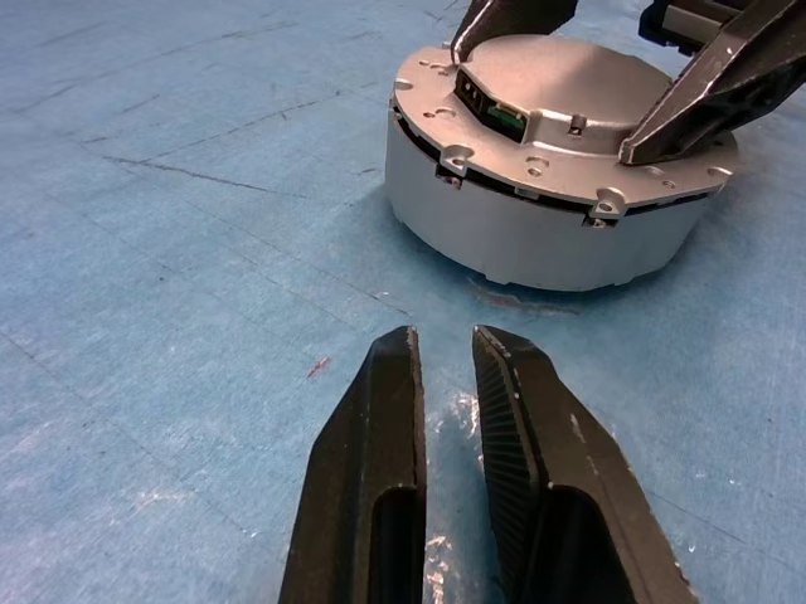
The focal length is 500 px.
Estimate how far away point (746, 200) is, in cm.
18.3
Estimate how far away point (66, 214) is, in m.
0.15
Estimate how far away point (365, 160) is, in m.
0.18
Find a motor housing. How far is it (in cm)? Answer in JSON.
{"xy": [529, 234], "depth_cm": 12.0}
